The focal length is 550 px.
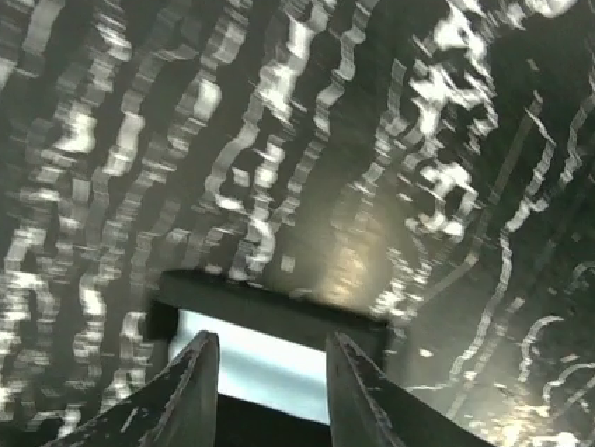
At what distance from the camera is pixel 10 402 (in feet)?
1.643

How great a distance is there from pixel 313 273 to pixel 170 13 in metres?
0.217

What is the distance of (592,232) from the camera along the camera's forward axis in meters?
0.287

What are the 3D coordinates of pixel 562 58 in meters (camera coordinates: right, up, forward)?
(0.138, 0.086, 0.290)

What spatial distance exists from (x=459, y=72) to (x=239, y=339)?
222 mm

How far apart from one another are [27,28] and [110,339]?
277 millimetres

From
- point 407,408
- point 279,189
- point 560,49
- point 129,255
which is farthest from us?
point 129,255

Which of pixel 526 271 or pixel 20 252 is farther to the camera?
pixel 20 252

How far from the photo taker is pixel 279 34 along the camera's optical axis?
1.182 feet

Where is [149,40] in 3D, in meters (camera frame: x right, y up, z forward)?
(-0.111, 0.138, 0.408)

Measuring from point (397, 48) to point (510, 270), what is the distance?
143 mm

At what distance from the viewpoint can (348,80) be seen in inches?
13.43

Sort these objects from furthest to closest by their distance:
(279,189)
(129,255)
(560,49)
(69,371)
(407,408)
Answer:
(69,371), (129,255), (279,189), (560,49), (407,408)

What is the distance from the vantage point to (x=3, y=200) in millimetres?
491

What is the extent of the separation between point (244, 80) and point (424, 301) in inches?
7.36

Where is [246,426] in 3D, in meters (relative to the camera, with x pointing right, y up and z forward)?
(-0.036, -0.142, 0.384)

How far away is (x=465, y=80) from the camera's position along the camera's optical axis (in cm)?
31.1

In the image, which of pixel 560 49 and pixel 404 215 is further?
pixel 404 215

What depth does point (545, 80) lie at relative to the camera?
294 mm

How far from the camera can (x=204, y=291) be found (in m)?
0.394

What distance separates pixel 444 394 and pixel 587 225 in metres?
0.249

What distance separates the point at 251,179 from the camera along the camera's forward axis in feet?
1.229

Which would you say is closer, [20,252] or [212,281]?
[212,281]
